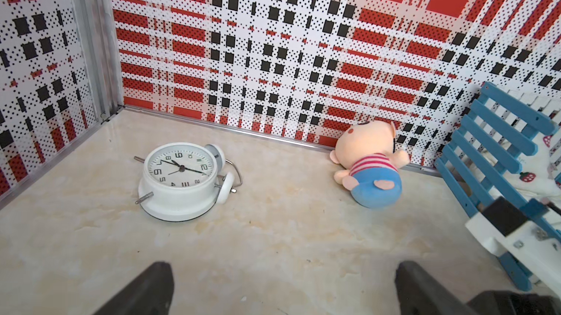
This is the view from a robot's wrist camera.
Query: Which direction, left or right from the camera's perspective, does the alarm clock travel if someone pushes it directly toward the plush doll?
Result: Right
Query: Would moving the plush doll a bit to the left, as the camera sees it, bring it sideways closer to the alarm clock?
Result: Yes
